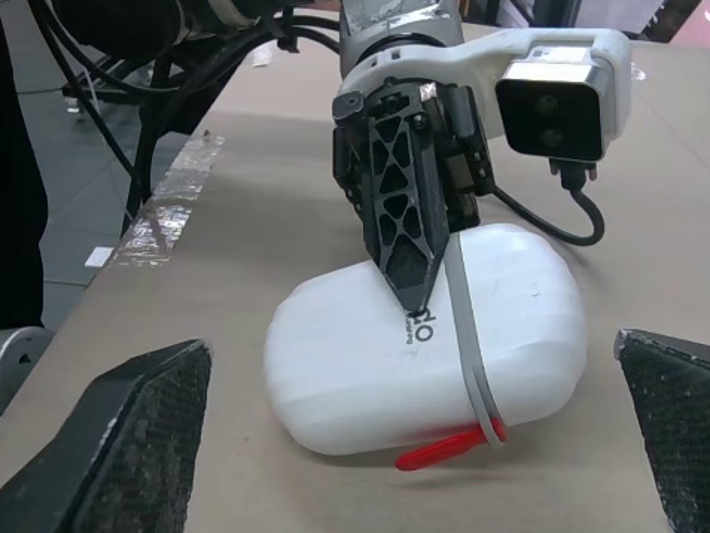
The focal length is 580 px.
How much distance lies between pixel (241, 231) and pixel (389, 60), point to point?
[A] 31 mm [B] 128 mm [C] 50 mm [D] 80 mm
B
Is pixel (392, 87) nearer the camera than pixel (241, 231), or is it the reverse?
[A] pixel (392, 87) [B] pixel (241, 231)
A
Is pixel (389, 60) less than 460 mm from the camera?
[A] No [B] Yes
B
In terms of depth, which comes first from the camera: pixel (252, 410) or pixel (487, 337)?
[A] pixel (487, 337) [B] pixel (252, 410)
A
